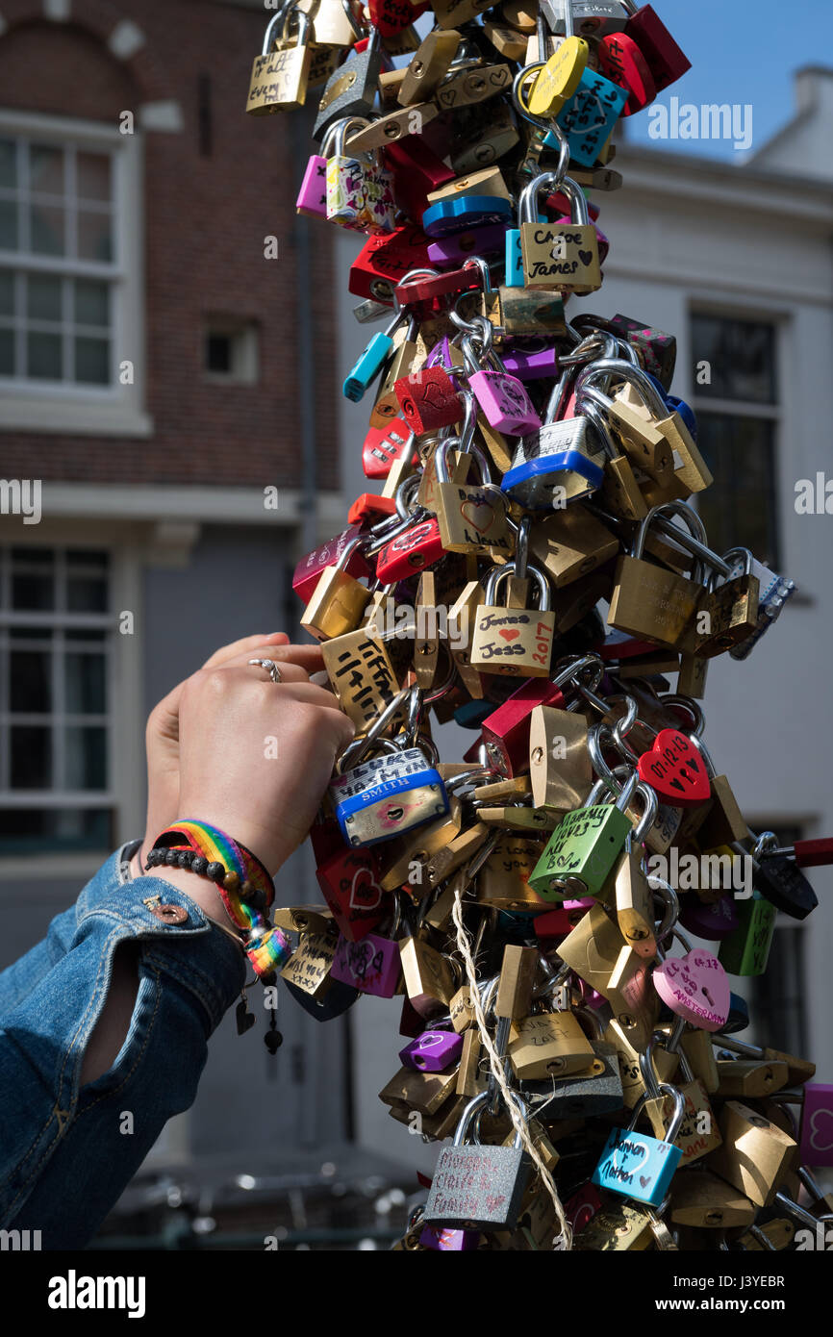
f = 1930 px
[INFO] the white string @ x=500, y=1073 physical width: 4 millimeters
[INFO] bigger (the black beaded bracelet @ x=208, y=871 or the white string @ x=500, y=1073): The white string
[INFO] the brass padlock @ x=558, y=240_width: 39 millimeters
[INFO] length (the rainbow bracelet @ x=230, y=887): 86 millimeters
[INFO] the blue padlock @ x=642, y=1157 - width: 34 millimeters
